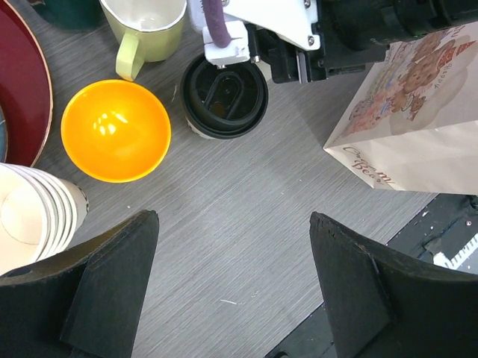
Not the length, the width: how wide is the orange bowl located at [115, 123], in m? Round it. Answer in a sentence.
The real-world width of the orange bowl located at [115, 123] is close to 0.11 meters.

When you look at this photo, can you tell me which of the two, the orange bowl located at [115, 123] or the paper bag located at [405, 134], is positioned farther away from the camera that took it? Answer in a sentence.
Seen from the camera, of the orange bowl located at [115, 123] and the paper bag located at [405, 134] the further one is the orange bowl.

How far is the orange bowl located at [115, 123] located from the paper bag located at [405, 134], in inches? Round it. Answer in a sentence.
A straight line from the orange bowl located at [115, 123] to the paper bag located at [405, 134] would be 13 inches long.

